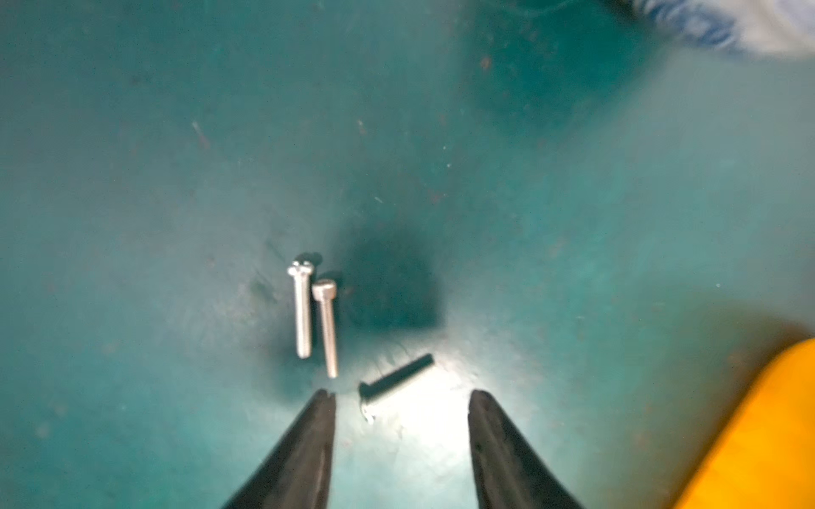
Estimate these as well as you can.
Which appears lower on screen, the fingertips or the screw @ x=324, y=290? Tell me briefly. The fingertips are lower in the photo.
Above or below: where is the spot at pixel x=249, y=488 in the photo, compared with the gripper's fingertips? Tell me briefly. In the photo, the spot at pixel x=249, y=488 is below the gripper's fingertips.
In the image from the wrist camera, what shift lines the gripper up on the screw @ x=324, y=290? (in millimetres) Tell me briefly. 29 mm to the left and 29 mm up, then it's aligned.
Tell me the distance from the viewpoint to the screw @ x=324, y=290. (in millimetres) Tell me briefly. Around 102 mm.
